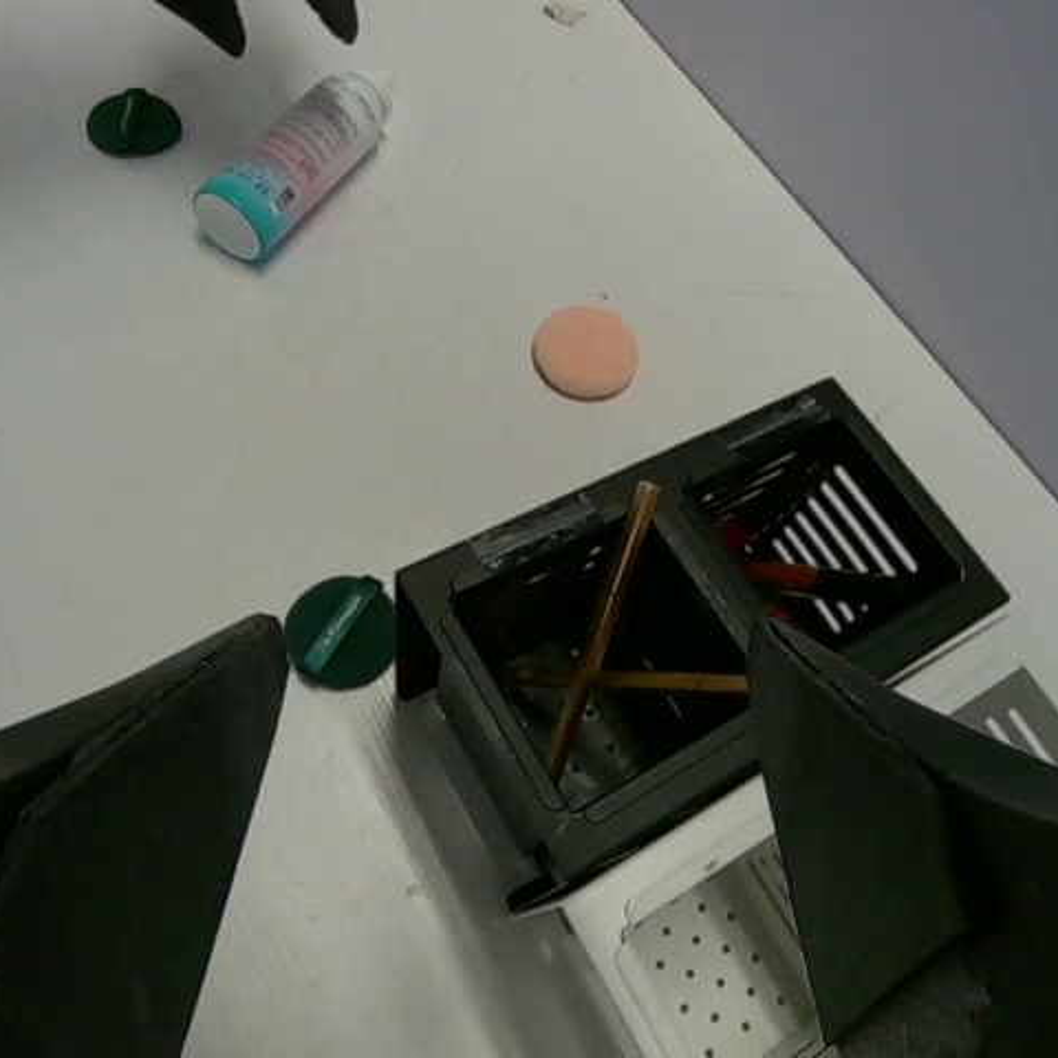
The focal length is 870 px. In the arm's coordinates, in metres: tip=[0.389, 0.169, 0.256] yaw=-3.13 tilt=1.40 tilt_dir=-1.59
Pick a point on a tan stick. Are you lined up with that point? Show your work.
Tan stick: at (646, 494)
Spot straight below the gripper: (431, 859)
Gap right in the image ≈ 0.055 m
Gap up in the image ≈ 0.096 m
Image right, in the arm's axes = (cos(yaw), sin(yaw)) = (cos(-3.13), sin(-3.13)) = (-1.000, -0.012)
Image up, in the arm's axes = (-sin(yaw), cos(yaw)) = (0.012, -1.000)
Move = gap right * image right + gap up * image up = 0.055 * (-1.000, -0.012) + 0.096 * (0.012, -1.000) = (-0.054, -0.097) m
Goal = tip + move = (0.389, 0.169) + (-0.054, -0.097) = (0.335, 0.072) m
Length of the move = sqrt((-0.054)^2 + (-0.097)^2) = 0.111 m
Lined up (within 0.02 m)? 0.111 >= 0.02, so no
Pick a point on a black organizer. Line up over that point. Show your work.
Black organizer: at (799, 483)
Spot straight below the gripper: (431, 859)
Gap right in the image ≈ 0.133 m
Gap up in the image ≈ 0.135 m
Image right, in the arm's axes = (cos(yaw), sin(yaw)) = (cos(-3.13), sin(-3.13)) = (-1.000, -0.012)
Image up, in the arm's axes = (-sin(yaw), cos(yaw)) = (0.012, -1.000)
Move = gap right * image right + gap up * image up = 0.133 * (-1.000, -0.012) + 0.135 * (0.012, -1.000) = (-0.131, -0.137) m
Goal = tip + move = (0.389, 0.169) + (-0.131, -0.137) = (0.258, 0.032) m
Length of the move = sqrt((-0.131)^2 + (-0.137)^2) = 0.190 m
Already lined up (within 0.02 m)? 0.190 >= 0.02, so no
